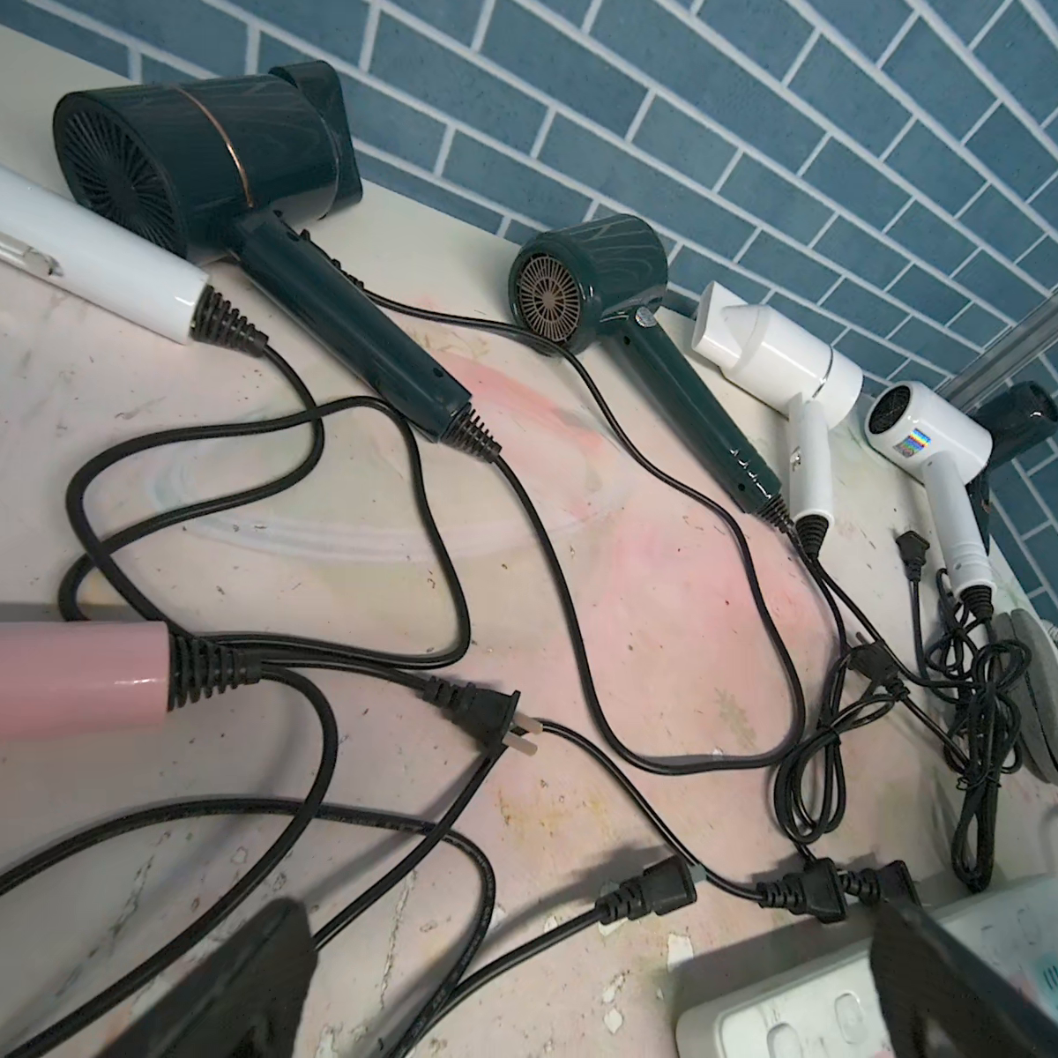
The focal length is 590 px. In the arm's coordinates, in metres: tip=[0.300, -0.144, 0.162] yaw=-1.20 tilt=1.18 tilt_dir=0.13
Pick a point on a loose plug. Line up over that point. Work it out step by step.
Loose plug: pixel (647, 894)
Going straight down, the gripper lands at: (368, 979)
Gap right in the picture ≈ 0.098 m
Gap up in the picture ≈ 0.029 m
Picture right, in the arm's axes = (cos(yaw), sin(yaw)) = (cos(-1.20), sin(-1.20)) = (0.362, -0.932)
Picture up, in the arm's axes = (-sin(yaw), cos(yaw)) = (0.932, 0.362)
Move = gap right × picture right + gap up × picture up = 0.098 × (0.362, -0.932) + 0.029 × (0.932, 0.362) = (0.063, -0.081) m
Goal = tip + move = (0.300, -0.144) + (0.063, -0.081) = (0.363, -0.225) m
Distance to move = √(0.063² + (-0.081)²) = 0.103 m
Already lined up (within 0.02 m)? 0.103 ≥ 0.02, so no
